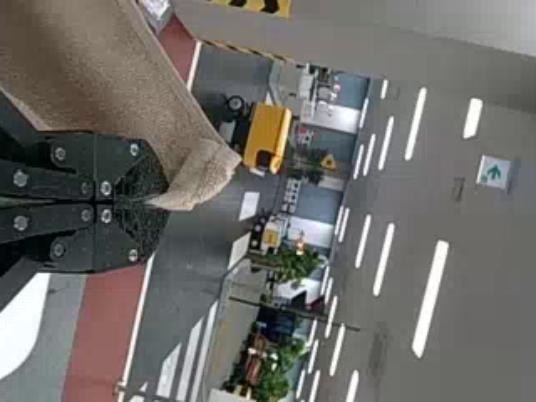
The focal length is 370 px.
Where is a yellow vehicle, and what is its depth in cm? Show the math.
Pixel: (263, 121)
Opposite edges: (248, 166), (261, 104)
Span in pixels = √((261 - 248)² + (166 - 104)²) = 63 px
Real span ≈ 71.2 cm
Distance = focal length · real span / span in pixels = 370 · 71.2 / 63 = 418.2 cm
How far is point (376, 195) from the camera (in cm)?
863.3
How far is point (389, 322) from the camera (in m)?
5.340
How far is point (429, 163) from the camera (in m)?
5.197
